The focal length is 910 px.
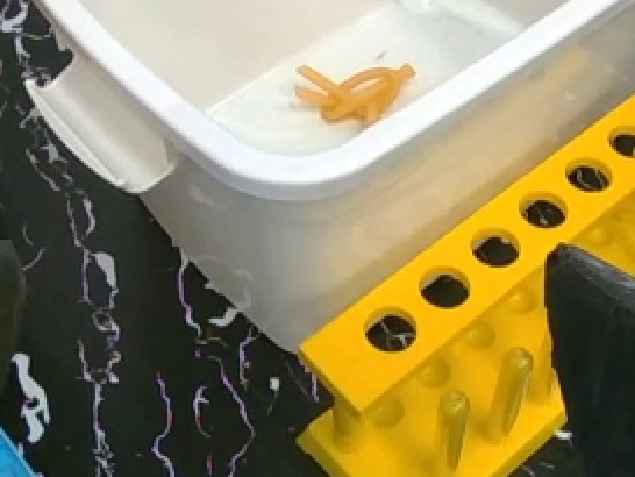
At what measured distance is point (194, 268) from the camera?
1.690ft

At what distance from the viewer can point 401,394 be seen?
1.479 ft

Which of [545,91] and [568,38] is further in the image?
[545,91]

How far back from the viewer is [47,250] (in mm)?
525

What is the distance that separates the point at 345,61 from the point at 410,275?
24.4cm

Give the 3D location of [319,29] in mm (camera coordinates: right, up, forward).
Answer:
(1, 141, 602)

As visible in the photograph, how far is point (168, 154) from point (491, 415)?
18.8 cm

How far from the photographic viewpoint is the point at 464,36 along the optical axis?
615 millimetres

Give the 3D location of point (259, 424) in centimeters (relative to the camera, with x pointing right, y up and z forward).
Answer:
(-2.9, -9.1, 45.9)

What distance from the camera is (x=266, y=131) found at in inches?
22.20

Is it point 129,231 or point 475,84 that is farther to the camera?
point 129,231

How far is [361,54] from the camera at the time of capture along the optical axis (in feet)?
1.985

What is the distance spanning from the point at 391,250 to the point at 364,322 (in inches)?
1.99

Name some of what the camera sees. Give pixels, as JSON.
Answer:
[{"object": "yellow tube rack", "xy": [522, 301]}]

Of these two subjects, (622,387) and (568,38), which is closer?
(622,387)

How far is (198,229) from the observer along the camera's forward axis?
45.3 cm

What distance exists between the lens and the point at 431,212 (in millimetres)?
426

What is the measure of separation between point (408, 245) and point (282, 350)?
0.317 ft
